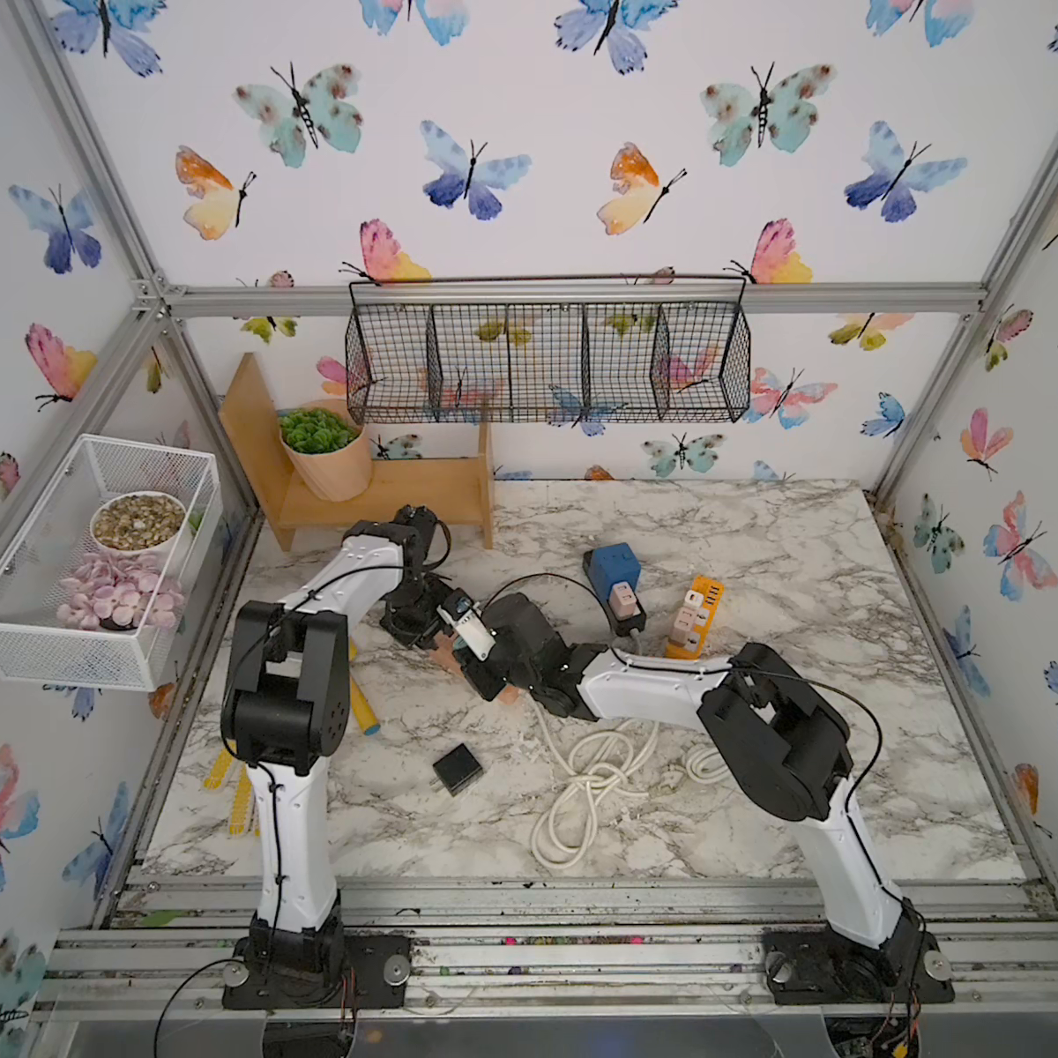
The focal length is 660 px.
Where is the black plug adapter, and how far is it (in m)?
(456, 768), 0.886 m
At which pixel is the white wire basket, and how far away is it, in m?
(115, 586), 0.632 m
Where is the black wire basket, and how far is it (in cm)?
(679, 348), 100.1 cm
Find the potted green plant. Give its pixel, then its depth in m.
(326, 443), 1.031 m
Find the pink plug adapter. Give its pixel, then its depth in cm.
(623, 603), 98.8 cm
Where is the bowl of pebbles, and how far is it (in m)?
(141, 522), 0.725 m
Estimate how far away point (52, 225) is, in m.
0.783
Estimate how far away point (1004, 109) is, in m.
0.791
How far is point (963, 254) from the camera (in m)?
0.931
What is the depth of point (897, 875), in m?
0.818
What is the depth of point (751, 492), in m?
1.234
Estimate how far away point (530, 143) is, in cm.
82.6
